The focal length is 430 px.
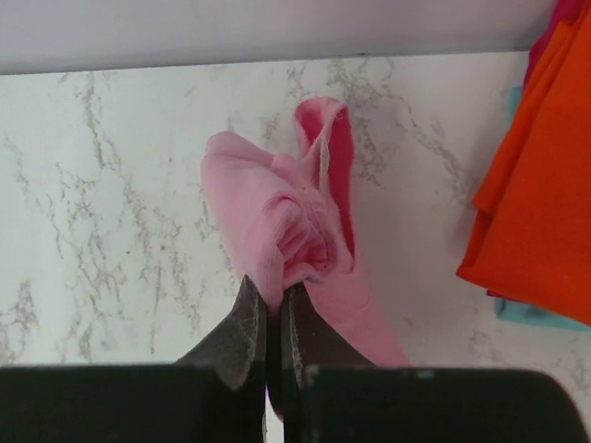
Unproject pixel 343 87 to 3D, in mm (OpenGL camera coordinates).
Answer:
(40, 114, -372)

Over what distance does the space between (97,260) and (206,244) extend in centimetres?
11.5

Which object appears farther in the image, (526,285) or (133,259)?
(133,259)

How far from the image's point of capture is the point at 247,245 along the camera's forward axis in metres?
0.132

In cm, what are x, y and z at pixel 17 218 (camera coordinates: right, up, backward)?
(-29.1, 0.3, -43.9)

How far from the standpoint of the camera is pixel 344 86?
371mm

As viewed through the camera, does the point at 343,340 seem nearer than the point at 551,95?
Yes

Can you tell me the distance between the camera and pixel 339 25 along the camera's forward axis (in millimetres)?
342

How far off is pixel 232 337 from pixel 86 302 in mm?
372

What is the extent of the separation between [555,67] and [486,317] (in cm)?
17.7

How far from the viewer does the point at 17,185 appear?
1.455 ft

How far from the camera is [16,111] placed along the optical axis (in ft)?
1.490

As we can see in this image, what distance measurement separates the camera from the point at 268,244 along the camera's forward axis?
0.406 ft

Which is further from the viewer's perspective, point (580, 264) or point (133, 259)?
point (133, 259)

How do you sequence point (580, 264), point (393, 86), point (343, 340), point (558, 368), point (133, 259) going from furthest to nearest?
point (133, 259) → point (393, 86) → point (558, 368) → point (580, 264) → point (343, 340)

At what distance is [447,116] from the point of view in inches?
13.73

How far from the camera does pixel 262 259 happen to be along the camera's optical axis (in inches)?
4.82

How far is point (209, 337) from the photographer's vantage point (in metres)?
0.092

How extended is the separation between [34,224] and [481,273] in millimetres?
417

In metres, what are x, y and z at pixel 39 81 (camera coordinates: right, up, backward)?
(-0.274, 0.150, -0.451)

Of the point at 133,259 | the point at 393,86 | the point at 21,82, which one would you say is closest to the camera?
the point at 393,86

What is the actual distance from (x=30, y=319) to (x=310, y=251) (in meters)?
0.401

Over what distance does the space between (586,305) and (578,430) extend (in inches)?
10.98
